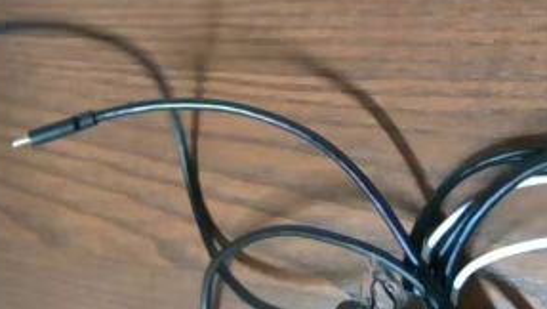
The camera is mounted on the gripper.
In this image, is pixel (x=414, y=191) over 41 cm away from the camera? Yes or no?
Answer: no
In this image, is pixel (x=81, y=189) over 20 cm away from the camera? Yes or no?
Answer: yes
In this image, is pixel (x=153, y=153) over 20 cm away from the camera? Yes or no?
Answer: yes
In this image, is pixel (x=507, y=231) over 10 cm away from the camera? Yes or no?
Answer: yes
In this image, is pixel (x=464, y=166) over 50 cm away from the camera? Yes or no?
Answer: no
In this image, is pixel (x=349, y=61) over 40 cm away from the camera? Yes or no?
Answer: no
